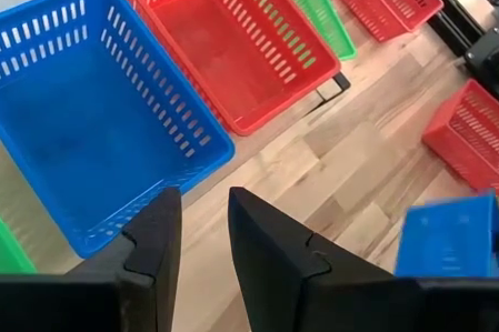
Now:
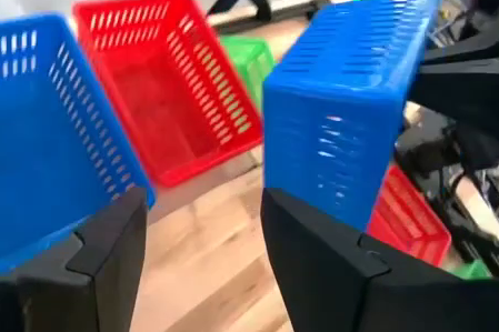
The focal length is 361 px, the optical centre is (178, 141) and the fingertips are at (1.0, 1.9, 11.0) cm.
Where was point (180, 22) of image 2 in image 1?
out of view
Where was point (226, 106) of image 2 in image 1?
[285, 43]
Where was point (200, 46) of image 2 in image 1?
out of view
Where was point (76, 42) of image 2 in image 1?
[125, 2]
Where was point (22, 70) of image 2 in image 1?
[76, 41]
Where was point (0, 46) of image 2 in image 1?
[52, 20]
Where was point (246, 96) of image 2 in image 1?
[308, 28]
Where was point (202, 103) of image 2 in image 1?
[259, 44]
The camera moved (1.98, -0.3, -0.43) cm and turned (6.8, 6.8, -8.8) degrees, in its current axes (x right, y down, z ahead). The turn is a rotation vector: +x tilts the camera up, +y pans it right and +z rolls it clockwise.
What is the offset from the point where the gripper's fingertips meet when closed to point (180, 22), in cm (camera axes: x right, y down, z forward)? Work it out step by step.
Same point in image 1: out of view, so can't triangulate
Estimated depth: about 32.8 cm
Right of the camera = (x - centre x) * depth / focal length = (180 - 178) * 32.8 / 361 = 0.2 cm
Down from the camera = (y - centre y) * depth / focal length = (22 - 141) * 32.8 / 361 = -10.8 cm
Offset = (right, down, depth) - fingertips = (0.2, -10.8, 32.8) - (1.0, 1.9, 11.0) = (-0.8, -12.7, 21.8) cm
Would closing now pinch that exact spot? no
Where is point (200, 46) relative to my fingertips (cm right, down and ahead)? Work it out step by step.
Same point in image 1: out of view, so can't triangulate
Estimated depth: about 32.0 cm
Right of the camera = (x - centre x) * depth / focal length = (200 - 178) * 32.0 / 361 = 2.0 cm
Down from the camera = (y - centre y) * depth / focal length = (46 - 141) * 32.0 / 361 = -8.4 cm
Offset = (right, down, depth) - fingertips = (2.0, -8.4, 32.0) - (1.0, 1.9, 11.0) = (1.0, -10.3, 21.0) cm
Would closing now pinch that exact spot? no
